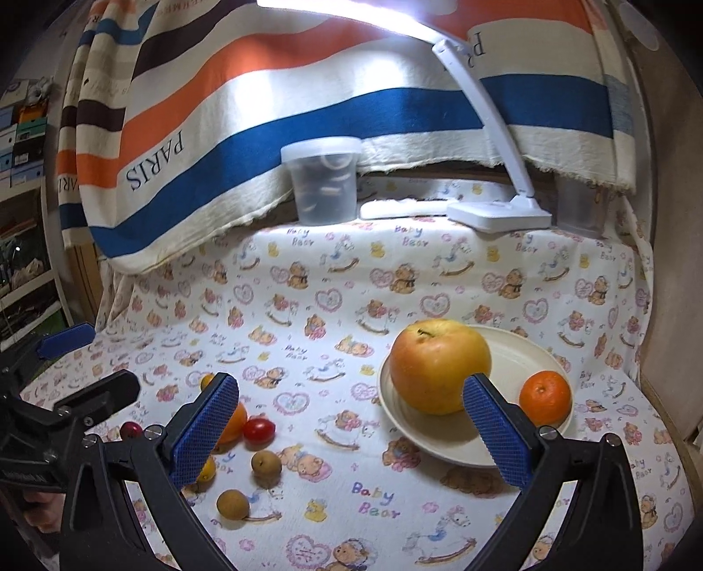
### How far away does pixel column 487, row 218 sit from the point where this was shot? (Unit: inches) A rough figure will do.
10 inches, roughly.

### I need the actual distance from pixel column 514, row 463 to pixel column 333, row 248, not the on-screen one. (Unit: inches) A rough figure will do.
11 inches or so.

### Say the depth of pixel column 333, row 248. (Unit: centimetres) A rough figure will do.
Its depth is about 31 centimetres.

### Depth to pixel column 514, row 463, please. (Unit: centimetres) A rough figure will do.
Depth: 6 centimetres.

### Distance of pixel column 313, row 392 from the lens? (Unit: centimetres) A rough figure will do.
The camera is 26 centimetres from pixel column 313, row 392.

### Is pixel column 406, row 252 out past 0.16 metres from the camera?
Yes

